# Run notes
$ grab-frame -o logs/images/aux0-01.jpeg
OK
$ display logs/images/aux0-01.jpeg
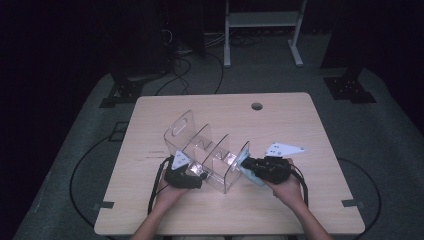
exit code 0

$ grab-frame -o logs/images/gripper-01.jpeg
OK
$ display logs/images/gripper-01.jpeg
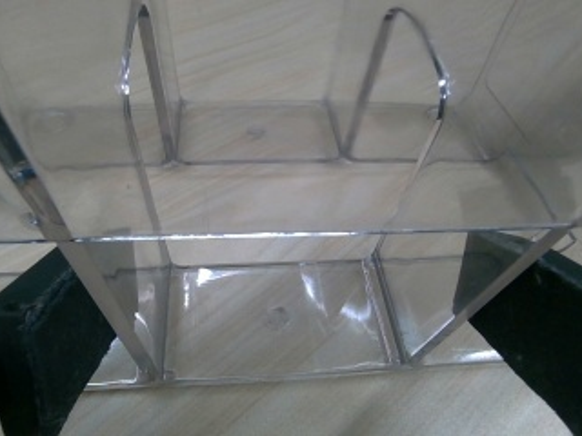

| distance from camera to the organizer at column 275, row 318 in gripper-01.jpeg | 13.5 centimeters |
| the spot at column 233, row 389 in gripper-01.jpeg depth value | 12.5 centimeters |
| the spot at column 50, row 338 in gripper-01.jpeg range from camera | 6.0 centimeters |
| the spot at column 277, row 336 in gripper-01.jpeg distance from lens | 13.0 centimeters |
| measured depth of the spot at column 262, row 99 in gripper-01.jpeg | 22.5 centimeters |
